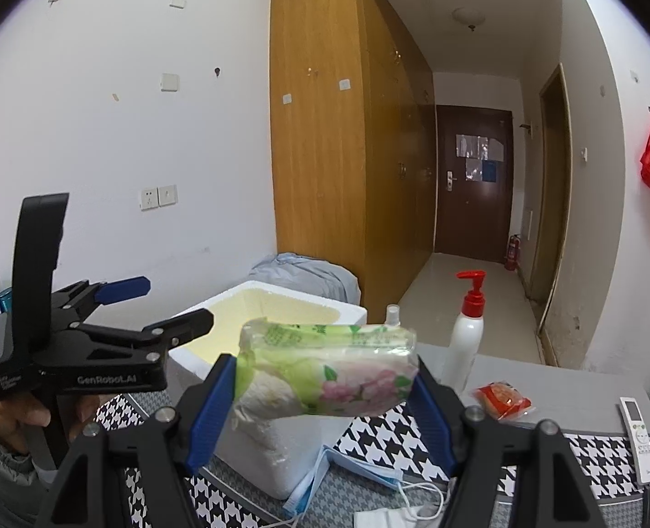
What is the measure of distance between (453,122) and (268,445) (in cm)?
389.4

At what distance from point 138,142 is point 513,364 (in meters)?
1.355

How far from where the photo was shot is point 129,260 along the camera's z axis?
3.020 feet

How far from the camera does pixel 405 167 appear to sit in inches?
77.35

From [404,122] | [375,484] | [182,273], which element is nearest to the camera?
[375,484]

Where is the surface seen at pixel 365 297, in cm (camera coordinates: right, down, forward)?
(22.6, 19.0, 155.7)

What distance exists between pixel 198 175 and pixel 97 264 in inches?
23.81

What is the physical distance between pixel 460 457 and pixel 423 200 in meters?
2.937

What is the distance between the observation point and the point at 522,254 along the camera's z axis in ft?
8.922

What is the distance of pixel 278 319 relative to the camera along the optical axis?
0.346 meters

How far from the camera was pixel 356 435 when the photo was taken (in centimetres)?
30.1

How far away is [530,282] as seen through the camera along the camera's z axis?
2210 millimetres

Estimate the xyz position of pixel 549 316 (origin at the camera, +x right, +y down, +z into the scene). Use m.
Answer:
(1.625, 0.340, 1.503)

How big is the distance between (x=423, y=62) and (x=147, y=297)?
11.020ft

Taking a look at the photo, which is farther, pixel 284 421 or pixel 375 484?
pixel 375 484

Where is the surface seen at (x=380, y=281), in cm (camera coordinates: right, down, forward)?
(35.4, 10.6, 175.4)

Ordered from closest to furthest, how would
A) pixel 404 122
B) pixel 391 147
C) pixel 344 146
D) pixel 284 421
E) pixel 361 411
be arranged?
pixel 361 411 < pixel 284 421 < pixel 344 146 < pixel 391 147 < pixel 404 122

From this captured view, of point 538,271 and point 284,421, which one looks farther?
point 538,271

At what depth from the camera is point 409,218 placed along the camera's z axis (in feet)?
7.334

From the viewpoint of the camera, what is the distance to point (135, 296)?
217 mm

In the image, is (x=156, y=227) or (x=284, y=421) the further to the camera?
(x=156, y=227)

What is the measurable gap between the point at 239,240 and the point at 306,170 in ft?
1.724

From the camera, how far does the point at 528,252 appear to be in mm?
2439
